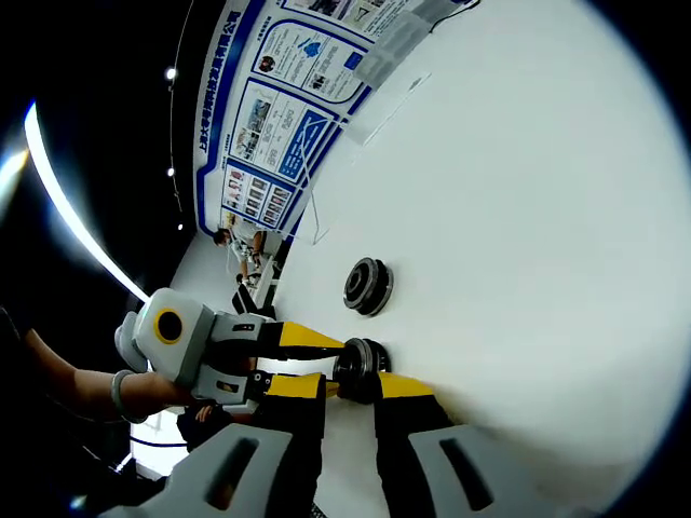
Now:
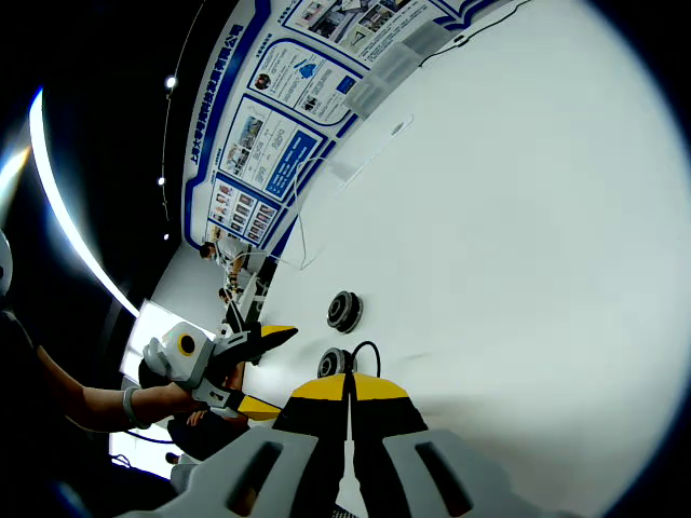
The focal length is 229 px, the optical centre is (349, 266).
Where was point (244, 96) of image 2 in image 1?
[249, 80]
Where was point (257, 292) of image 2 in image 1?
[274, 276]
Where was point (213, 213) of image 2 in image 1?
[226, 199]
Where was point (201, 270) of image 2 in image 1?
[217, 257]
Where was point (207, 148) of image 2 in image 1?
[216, 135]
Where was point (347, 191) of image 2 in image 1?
[363, 155]
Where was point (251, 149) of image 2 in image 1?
[260, 132]
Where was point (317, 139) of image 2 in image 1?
[328, 118]
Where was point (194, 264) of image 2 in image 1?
[210, 253]
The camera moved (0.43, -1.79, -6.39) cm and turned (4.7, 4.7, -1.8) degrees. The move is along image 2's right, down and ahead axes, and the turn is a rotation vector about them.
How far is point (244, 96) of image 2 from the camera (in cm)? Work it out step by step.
In image 1: (249, 80)
Lens distortion: too large to triangulate
Estimated depth ≈ 166.6 cm
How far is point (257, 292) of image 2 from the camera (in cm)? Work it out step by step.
In image 1: (274, 276)
Lens distortion: small
Without the rotation = (274, 276) rotated by (-4.7, -4.7, 1.8) degrees = (251, 293)
Parallax in x = 251 - 257 = -6 px, too small to triangulate
Estimated depth ≈ 221.3 cm
